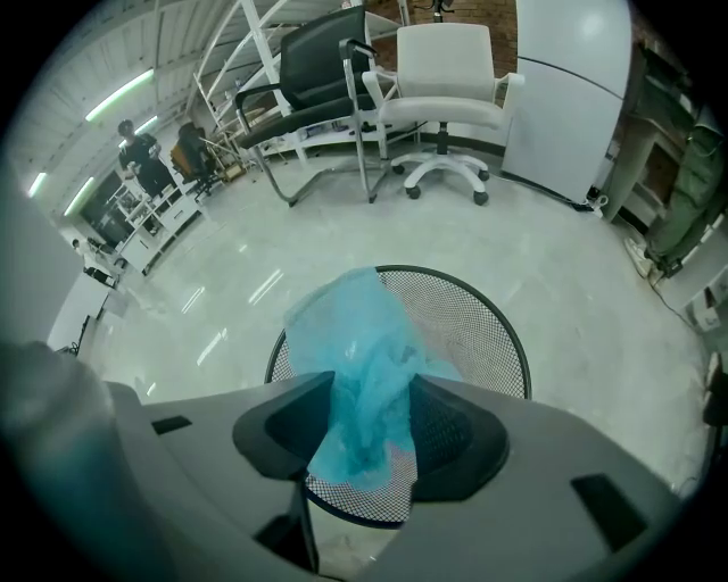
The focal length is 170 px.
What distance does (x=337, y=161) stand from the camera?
119.2 cm

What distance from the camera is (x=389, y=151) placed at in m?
1.118

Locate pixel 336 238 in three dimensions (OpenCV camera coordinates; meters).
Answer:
(-0.112, -0.195, 0.648)

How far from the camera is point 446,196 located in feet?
2.246

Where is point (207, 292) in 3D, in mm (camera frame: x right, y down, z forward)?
(-746, 21, 648)

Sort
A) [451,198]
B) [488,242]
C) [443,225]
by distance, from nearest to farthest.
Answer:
1. [488,242]
2. [443,225]
3. [451,198]

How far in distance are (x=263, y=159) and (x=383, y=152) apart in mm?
786

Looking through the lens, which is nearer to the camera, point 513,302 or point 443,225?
point 513,302

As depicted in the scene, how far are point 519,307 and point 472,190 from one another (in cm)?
61.5

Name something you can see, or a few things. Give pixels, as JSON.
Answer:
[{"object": "black mesh bin", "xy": [496, 331]}]

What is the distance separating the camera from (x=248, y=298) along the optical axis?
0.570 meters

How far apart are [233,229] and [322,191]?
633 mm

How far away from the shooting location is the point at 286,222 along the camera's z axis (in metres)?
0.801

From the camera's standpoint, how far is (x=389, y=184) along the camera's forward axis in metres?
0.813

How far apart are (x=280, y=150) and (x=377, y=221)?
6.077 ft

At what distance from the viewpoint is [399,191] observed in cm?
75.9

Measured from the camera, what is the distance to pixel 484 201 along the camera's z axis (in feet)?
1.966

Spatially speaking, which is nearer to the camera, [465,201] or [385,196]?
[465,201]
